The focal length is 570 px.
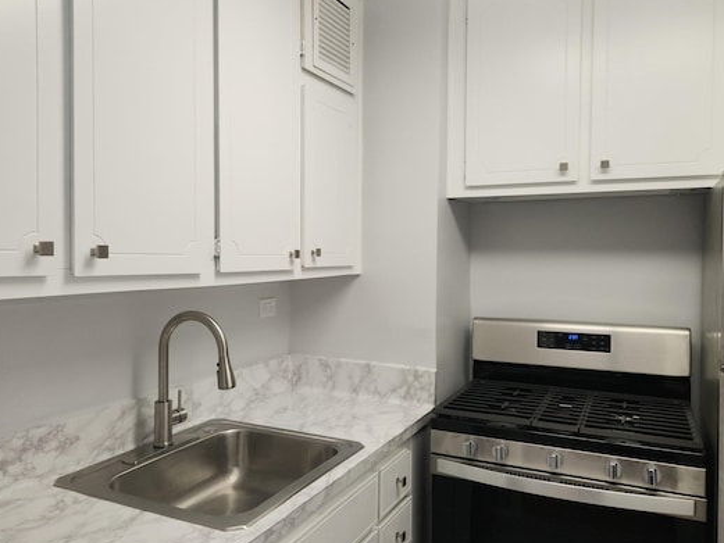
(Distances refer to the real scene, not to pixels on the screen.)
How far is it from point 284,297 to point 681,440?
1501 mm

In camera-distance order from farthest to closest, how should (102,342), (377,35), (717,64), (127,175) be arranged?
1. (377,35)
2. (717,64)
3. (102,342)
4. (127,175)

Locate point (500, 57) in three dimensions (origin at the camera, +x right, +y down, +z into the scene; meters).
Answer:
(0.53, -0.81, 2.17)

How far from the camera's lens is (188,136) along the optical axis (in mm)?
1387

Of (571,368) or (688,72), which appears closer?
(688,72)

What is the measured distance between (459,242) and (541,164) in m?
0.49

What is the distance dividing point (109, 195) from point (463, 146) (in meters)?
1.46

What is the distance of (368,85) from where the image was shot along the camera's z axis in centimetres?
227

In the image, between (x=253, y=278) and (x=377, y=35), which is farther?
(x=377, y=35)

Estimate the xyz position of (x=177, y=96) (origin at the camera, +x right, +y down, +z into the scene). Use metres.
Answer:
(-0.44, -0.42, 1.35)

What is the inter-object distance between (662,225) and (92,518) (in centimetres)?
219

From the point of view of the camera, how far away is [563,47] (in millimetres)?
2085

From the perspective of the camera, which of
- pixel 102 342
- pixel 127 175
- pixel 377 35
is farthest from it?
pixel 377 35

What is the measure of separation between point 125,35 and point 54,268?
52 cm

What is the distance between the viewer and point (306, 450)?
173 centimetres

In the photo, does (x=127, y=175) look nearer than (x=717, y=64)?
Yes

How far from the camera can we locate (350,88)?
7.12ft

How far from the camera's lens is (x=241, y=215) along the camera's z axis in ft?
5.20

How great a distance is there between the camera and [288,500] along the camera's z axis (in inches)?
51.9

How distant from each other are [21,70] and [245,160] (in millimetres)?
672

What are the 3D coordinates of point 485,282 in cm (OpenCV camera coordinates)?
(56, 5, 259)

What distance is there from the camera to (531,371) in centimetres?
239

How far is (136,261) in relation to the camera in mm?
1245
